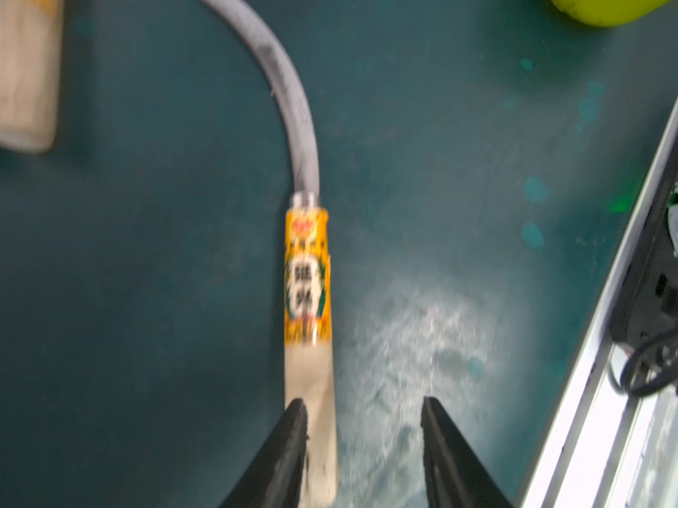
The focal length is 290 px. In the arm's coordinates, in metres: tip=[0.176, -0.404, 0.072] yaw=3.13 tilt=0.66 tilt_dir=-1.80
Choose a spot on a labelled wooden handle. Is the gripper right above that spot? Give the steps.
Labelled wooden handle: at (21, 77)
Where the gripper would land: (347, 379)
Gap right in the image ≈ -0.148 m
Gap up in the image ≈ 0.128 m
Image right, in the arm's axes = (cos(yaw), sin(yaw)) = (cos(3.13), sin(3.13)) = (-1.000, 0.012)
Image up, in the arm's axes = (-sin(yaw), cos(yaw)) = (-0.012, -1.000)
Move = gap right × image right + gap up × image up = -0.148 × (-1.000, 0.012) + 0.128 × (-0.012, -1.000) = (0.146, -0.130) m
Goal = tip + move = (0.176, -0.404) + (0.146, -0.130) = (0.322, -0.534) m
Length of the move = √(0.146² + (-0.130)²) = 0.195 m
Lined up (within 0.02 m)? 0.195 ≥ 0.02, so no
